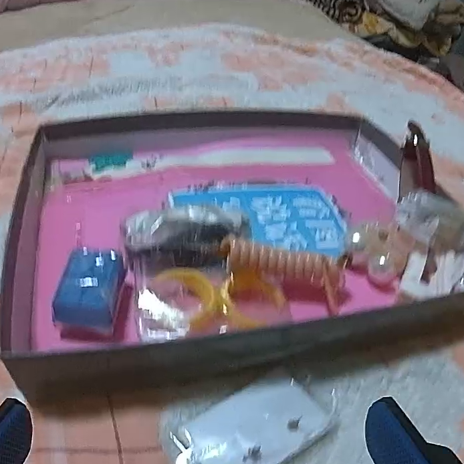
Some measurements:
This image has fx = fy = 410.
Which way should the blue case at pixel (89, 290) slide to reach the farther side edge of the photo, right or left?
right
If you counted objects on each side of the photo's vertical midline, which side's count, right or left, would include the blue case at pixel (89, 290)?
left
